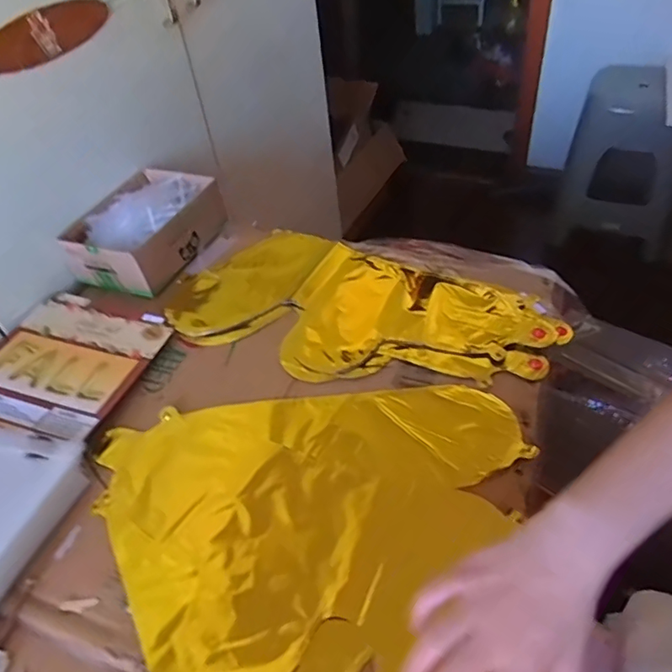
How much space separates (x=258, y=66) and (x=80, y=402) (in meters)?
0.974

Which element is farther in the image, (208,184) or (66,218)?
(66,218)

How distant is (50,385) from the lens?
0.588 m

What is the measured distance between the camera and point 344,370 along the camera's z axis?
0.578 m

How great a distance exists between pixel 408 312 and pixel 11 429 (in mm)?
428

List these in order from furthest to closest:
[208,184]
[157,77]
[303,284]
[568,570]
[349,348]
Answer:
[157,77] → [208,184] → [303,284] → [349,348] → [568,570]

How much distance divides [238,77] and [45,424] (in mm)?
989

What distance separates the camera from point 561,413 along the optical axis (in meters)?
0.795

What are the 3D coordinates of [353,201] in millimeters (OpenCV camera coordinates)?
(67, -501, 1997)

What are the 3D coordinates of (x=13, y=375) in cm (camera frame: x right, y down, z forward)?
(-34.9, 4.2, 61.0)

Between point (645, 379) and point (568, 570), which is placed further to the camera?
point (645, 379)

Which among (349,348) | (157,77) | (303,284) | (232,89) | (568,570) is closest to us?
(568,570)

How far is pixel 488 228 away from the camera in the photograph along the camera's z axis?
197.9cm

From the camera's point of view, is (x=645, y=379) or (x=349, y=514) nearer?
(x=349, y=514)

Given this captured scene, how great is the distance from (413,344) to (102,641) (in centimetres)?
37.8

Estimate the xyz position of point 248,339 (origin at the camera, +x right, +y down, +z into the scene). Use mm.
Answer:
(-100, 4, 634)

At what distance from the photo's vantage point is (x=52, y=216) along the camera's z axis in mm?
889

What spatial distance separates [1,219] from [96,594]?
64.1 cm

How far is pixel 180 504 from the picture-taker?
1.611 ft

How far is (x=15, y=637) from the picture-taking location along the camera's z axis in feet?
1.416

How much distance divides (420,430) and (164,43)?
2.223 ft

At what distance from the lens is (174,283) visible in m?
0.706

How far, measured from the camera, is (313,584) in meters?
0.434
